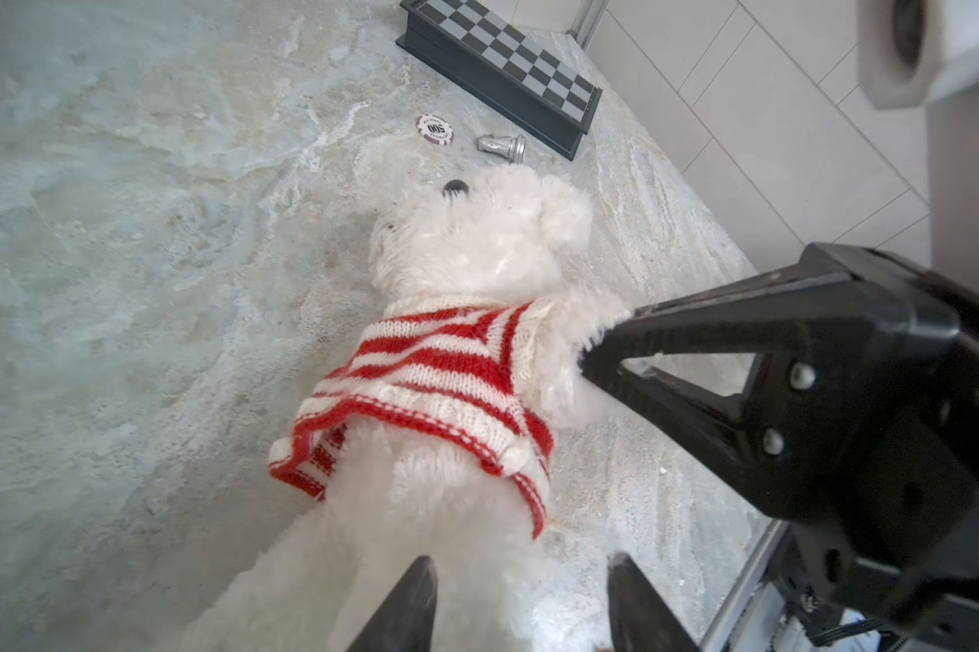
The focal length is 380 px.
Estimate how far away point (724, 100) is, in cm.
58.6
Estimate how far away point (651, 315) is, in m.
0.121
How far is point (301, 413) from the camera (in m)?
0.153
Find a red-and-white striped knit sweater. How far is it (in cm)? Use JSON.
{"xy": [436, 373], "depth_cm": 13.8}
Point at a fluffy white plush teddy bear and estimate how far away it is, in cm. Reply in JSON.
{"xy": [417, 443], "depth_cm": 13.4}
